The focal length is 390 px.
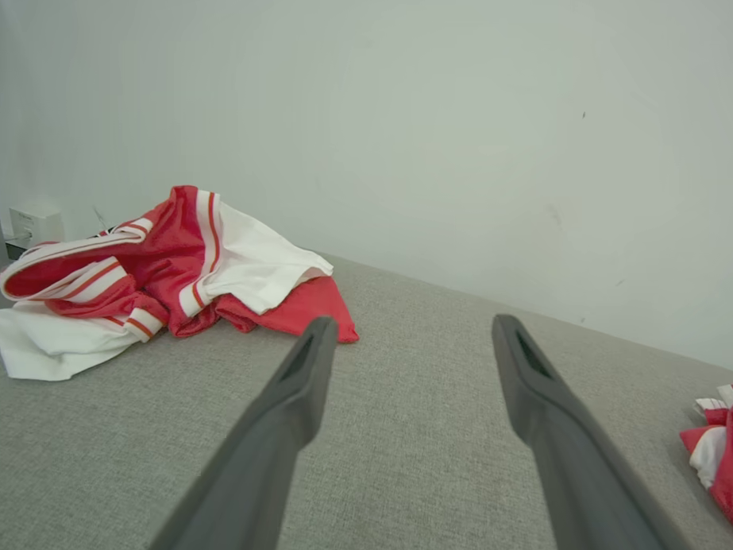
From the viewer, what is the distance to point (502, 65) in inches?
22.47

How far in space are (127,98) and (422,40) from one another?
0.53 metres

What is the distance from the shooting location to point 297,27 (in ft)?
2.01

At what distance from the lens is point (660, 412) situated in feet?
1.01

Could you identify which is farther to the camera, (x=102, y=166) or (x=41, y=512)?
(x=102, y=166)

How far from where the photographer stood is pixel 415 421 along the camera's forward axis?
252mm

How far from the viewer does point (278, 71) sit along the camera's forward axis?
64.5 cm

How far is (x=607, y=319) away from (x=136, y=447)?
0.74m

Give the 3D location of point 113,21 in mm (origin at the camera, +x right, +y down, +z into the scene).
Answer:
(-418, -420, 663)

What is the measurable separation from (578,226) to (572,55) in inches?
10.43

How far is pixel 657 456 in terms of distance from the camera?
260 millimetres

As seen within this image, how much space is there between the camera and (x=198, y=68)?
66.9 cm

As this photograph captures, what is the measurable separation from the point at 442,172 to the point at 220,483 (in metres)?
0.64

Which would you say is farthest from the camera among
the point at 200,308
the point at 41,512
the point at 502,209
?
the point at 502,209

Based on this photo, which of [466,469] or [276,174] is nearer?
[466,469]

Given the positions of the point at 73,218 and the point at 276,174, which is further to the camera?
the point at 73,218

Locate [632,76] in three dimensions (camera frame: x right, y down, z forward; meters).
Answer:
(0.392, -0.294, 0.537)

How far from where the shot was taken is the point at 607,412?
29.1cm

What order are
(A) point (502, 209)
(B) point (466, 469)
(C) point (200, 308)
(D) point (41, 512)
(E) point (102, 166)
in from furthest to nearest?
1. (E) point (102, 166)
2. (A) point (502, 209)
3. (C) point (200, 308)
4. (B) point (466, 469)
5. (D) point (41, 512)

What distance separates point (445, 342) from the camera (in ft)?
1.11

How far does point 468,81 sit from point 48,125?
78.4 cm

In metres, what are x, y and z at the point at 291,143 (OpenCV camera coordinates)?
(-0.129, -0.227, 0.690)

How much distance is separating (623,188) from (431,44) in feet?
1.25
